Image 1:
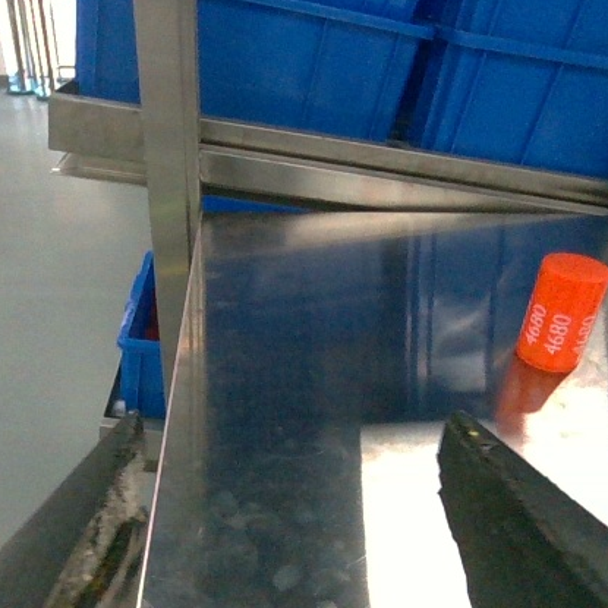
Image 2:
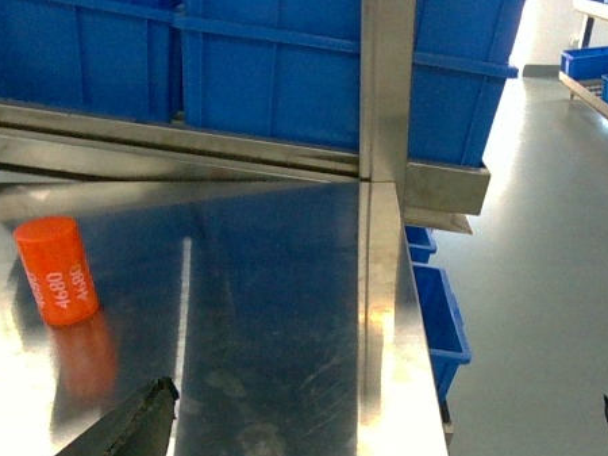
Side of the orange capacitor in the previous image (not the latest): right.
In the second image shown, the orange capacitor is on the left.
